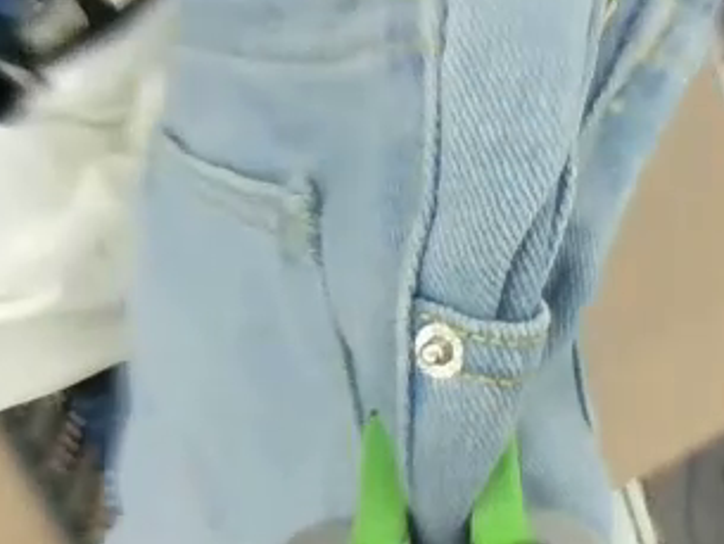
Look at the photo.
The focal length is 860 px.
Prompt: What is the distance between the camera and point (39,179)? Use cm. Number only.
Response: 28.8

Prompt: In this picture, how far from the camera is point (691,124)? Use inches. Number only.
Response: 18.9

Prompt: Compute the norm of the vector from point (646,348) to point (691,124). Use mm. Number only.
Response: 139

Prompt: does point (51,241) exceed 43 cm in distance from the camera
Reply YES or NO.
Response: NO

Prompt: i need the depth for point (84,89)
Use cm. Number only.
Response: 29.1

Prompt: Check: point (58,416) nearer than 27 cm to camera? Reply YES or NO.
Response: NO

